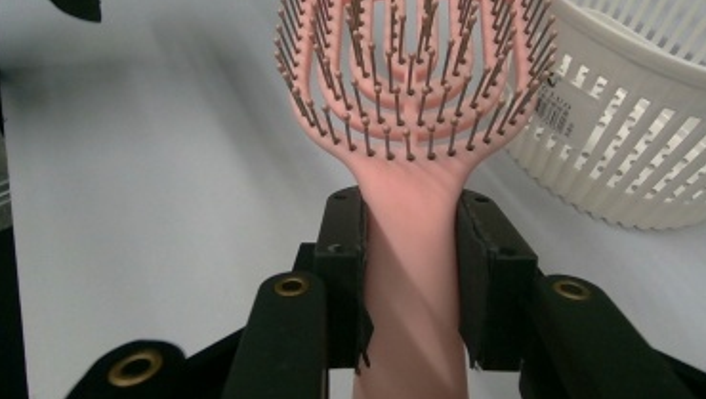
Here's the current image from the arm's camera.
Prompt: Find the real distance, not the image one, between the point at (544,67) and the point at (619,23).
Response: Best guess: 264 millimeters.

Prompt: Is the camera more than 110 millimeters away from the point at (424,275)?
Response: nope

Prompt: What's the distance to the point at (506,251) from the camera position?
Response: Depth: 71 millimeters.

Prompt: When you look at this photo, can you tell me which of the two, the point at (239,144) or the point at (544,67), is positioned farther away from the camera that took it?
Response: The point at (239,144) lies farther out.

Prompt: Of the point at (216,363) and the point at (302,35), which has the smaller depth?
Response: That would be the point at (216,363).

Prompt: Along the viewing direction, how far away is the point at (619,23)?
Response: Approximately 282 millimeters.

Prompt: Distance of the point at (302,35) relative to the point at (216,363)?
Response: Straight line: 71 millimeters.

